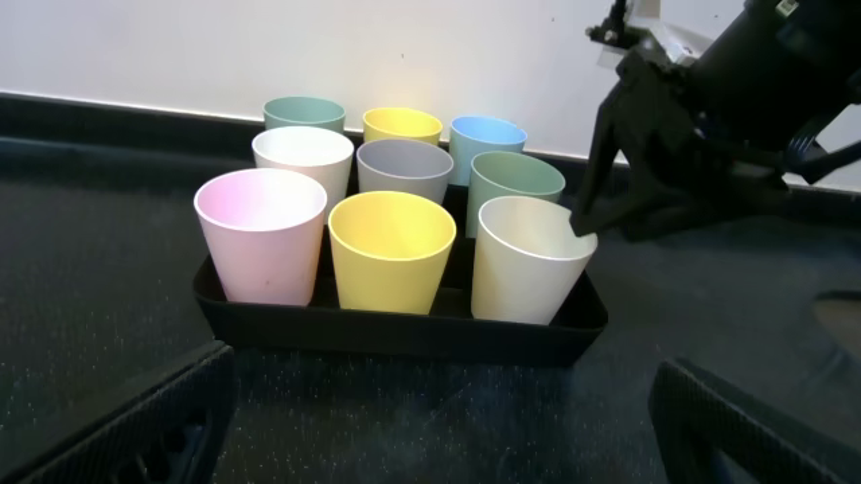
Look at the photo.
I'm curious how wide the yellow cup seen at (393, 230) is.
approximately 0.07 m
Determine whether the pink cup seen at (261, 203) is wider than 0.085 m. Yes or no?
no
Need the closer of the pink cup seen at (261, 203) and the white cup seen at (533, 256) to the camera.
the white cup
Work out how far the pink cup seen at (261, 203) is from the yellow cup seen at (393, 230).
approximately 0.10 m
